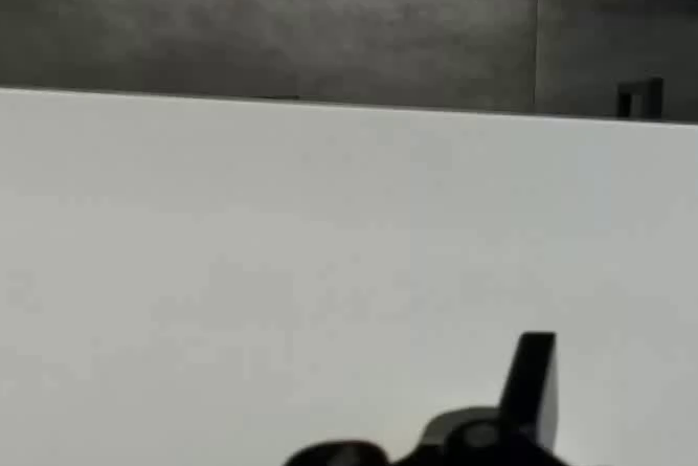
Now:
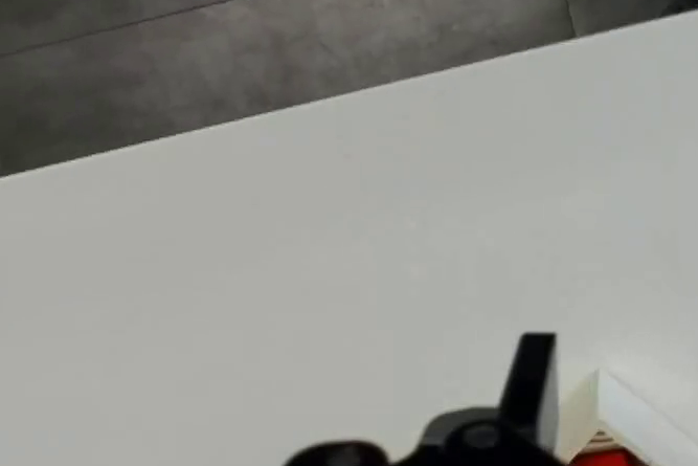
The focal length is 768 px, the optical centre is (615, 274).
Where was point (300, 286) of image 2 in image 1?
[227, 267]
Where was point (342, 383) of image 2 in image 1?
[242, 365]
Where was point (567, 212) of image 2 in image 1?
[494, 265]
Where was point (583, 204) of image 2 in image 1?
[510, 262]
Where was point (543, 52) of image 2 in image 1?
[510, 122]
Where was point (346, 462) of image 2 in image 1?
on the gripper
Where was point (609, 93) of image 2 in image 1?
[558, 173]
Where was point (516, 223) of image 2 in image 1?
[445, 263]
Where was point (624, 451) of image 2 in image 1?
out of view
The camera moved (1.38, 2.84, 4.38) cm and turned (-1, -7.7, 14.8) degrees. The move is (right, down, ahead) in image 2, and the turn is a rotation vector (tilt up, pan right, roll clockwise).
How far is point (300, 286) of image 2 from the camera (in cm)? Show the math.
Same point in image 1: (227, 267)
Lens distortion: small
Without the rotation = (227, 267) rotated by (1, 7.7, -14.8) degrees = (357, 336)
Parallax in x = 357 − 300 = 57 px
Pixels from centre = 357 − 615 = -258 px
Depth = (focal length × move right − pixels from centre × move ahead) ÷ parallax = (768 × 1.38 − (-258) × 4.38) ÷ 57 = (1059.84 − (-1130.04)) ÷ 57 = 2189.88 ÷ 57 = 38.4 cm
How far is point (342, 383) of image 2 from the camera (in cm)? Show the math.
Same point in image 1: (242, 365)
Lens distortion: small
Without the rotation = (242, 365) rotated by (1, 7.7, -14.8) degrees = (393, 422)
Parallax in x = 393 − 342 = 51 px
Pixels from centre = 393 − 615 = -222 px
Depth = (focal length × move right − pixels from centre × move ahead) ÷ parallax = (768 × 1.38 − (-222) × 4.38) ÷ 51 = (1059.84 − (-972.36)) ÷ 51 = 2032.2 ÷ 51 = 39.8 cm
